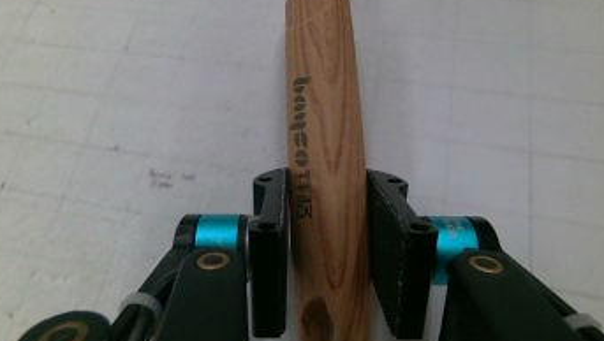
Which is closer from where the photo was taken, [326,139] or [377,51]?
[326,139]

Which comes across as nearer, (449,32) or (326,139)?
(326,139)

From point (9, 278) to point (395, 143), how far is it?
0.423ft

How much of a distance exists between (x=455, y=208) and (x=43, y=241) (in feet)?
0.42

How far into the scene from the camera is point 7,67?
0.482 feet

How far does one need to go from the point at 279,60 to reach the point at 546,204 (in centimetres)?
9.7

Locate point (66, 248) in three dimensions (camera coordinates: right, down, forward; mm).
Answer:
(-75, 25, 117)

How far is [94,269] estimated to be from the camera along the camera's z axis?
0.375 ft

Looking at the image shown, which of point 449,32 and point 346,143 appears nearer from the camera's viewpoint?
point 346,143

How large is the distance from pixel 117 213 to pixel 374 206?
0.08 meters

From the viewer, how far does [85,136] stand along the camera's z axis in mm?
132

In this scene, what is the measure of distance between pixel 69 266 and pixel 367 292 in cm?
9.3

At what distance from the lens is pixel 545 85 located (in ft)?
0.41

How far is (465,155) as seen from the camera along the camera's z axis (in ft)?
0.39

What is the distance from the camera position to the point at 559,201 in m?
0.11

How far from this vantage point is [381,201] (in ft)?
0.26

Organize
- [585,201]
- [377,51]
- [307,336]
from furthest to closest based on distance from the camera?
[377,51]
[585,201]
[307,336]

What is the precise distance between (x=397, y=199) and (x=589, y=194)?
0.235 ft

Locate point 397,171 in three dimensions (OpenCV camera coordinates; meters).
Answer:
(0.029, 0.000, 0.119)

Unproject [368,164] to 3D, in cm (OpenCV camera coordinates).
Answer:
(2.1, -0.2, 12.1)

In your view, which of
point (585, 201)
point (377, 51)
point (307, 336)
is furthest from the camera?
point (377, 51)

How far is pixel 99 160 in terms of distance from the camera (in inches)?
5.06

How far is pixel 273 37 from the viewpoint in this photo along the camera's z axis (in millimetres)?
142
